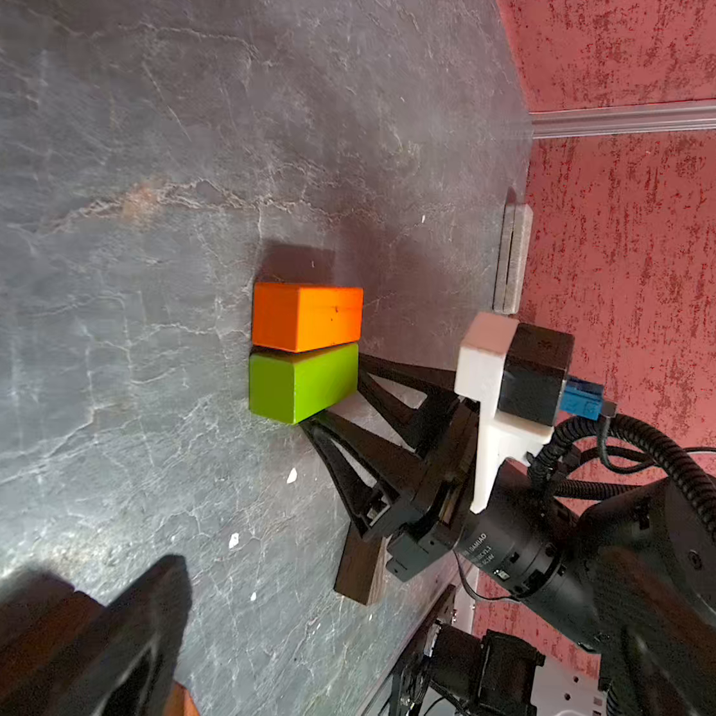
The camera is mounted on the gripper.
1. How far in the gripper's pointing direction does the green block lie beyond the fingertips (centimetres)?
Roughly 11.4 cm.
2. hmm, the green block... left of my hand or right?
Left.
